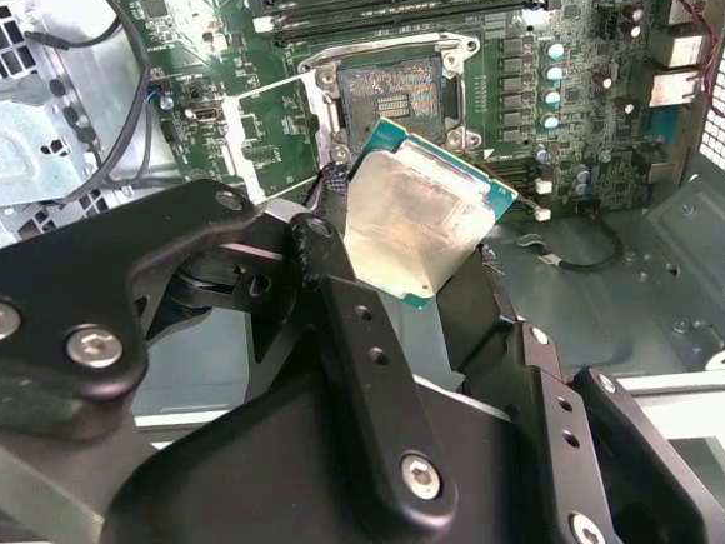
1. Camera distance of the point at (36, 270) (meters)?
Maybe 0.068 meters.
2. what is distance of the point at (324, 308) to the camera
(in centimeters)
The point at (324, 308) sits about 8.6 centimeters away.
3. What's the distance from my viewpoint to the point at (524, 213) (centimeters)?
That's 32.6 centimeters.
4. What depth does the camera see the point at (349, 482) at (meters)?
Its depth is about 0.064 meters.
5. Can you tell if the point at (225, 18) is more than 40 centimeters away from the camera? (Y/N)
N
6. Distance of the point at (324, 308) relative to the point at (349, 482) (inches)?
They're about 1.2 inches apart.
